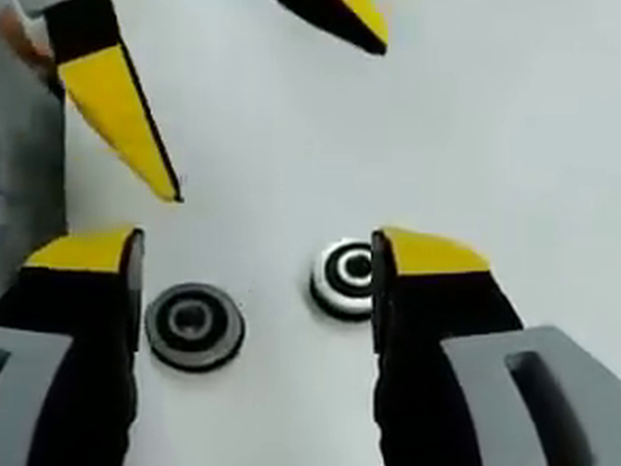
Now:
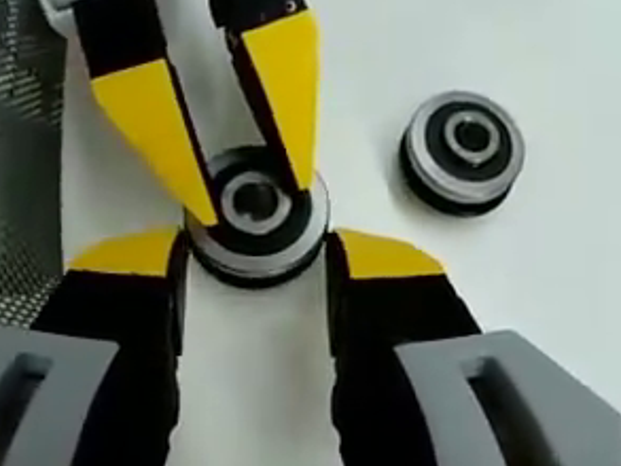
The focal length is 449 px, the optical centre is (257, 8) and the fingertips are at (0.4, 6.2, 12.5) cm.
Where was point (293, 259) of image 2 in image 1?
[220, 353]
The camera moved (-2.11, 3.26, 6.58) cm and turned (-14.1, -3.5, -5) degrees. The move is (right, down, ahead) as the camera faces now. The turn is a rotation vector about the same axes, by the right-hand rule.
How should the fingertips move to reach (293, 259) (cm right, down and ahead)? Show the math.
Same point in image 1: (220, 353)
Lens distortion: too large to triangulate
Depth by eye ≈ 10.8 cm
Right of the camera ≈ 1.0 cm
Down from the camera ≈ 6.8 cm
Offset = (right, down, depth) − fingertips = (1.0, 6.8, 10.8) − (0.4, 6.2, 12.5) = (0.6, 0.6, -1.7) cm
Between the fingers? yes
